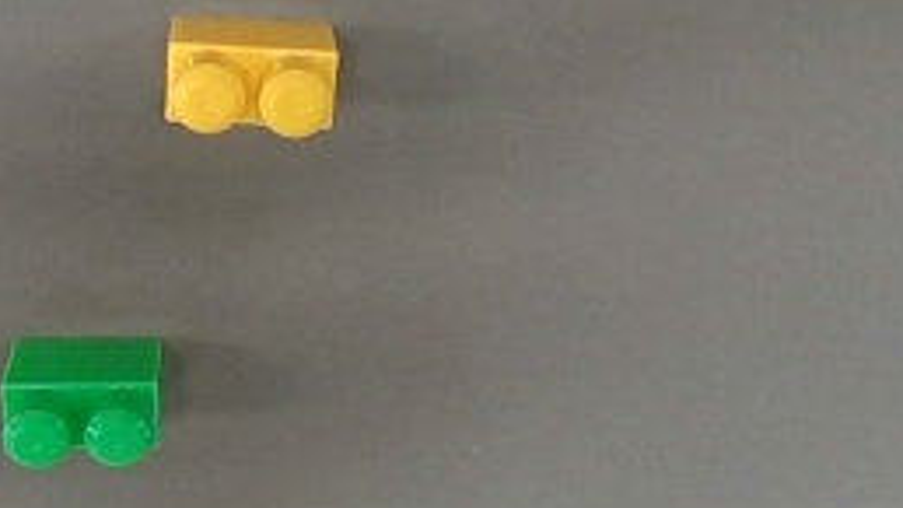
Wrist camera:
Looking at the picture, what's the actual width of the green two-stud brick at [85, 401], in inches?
About 2.5 inches.

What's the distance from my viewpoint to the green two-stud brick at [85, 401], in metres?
About 0.543 metres.

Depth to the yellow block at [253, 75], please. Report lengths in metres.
About 0.497 metres.

